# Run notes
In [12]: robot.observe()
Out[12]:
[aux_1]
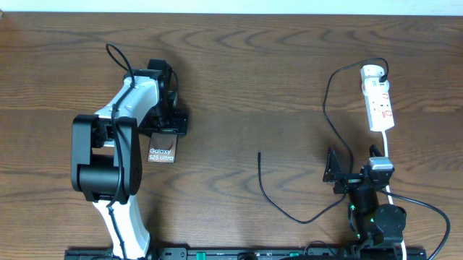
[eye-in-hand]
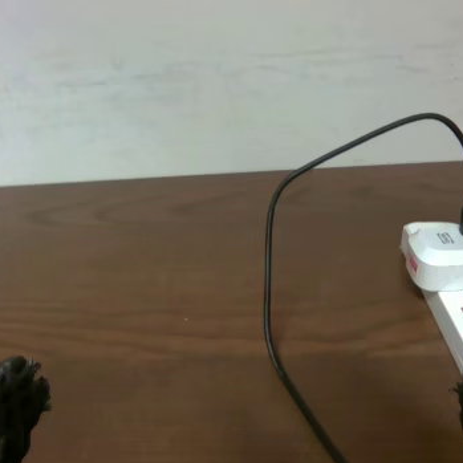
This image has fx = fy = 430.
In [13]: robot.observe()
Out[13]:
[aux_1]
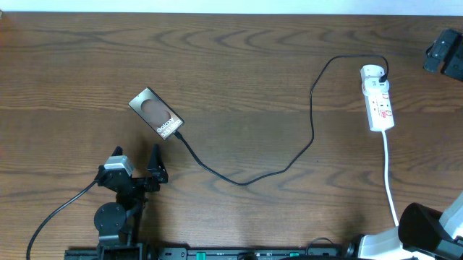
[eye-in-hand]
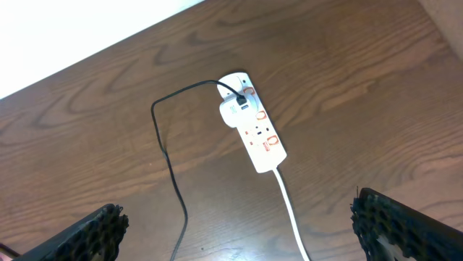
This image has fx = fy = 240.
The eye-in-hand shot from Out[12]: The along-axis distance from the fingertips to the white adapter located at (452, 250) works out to 8.6 in.
